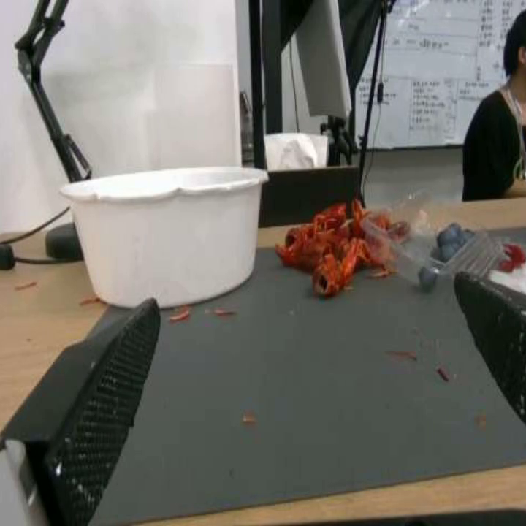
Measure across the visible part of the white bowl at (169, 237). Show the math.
True size ≈ 17.6 cm
Opposite edges: (82, 248), (257, 228)
Size in the image = √((257 - 82)² + (248 - 228)²) = 176 px
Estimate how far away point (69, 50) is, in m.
0.667
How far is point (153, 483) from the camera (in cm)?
17.0
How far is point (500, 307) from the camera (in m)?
0.096
